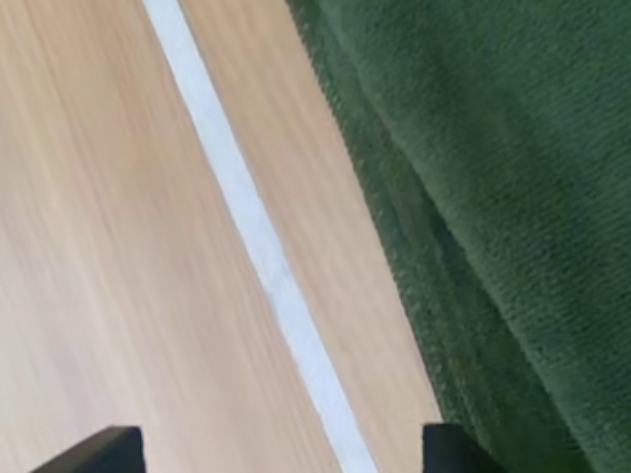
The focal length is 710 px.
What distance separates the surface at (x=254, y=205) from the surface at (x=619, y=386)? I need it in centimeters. It's about 13.3 cm.
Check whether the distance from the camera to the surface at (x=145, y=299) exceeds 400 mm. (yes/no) no
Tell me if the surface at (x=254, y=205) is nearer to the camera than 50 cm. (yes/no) yes
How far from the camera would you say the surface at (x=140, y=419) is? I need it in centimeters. The camera is 26.9 cm from the surface at (x=140, y=419).
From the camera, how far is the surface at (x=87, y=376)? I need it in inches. Estimated at 11.0 in.
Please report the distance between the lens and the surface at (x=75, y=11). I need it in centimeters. The depth is 28.1 cm.
